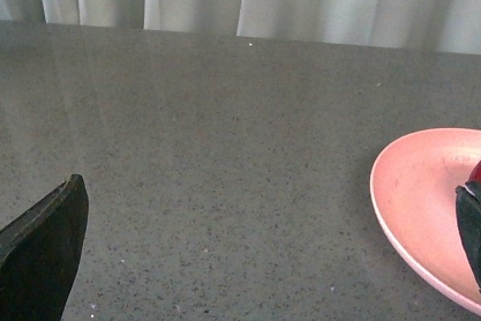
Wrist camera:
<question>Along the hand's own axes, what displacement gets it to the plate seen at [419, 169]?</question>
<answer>18.6 centimetres right, then 22.2 centimetres down, then 28.5 centimetres forward</answer>
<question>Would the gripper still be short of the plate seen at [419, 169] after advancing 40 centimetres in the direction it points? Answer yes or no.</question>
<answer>no</answer>
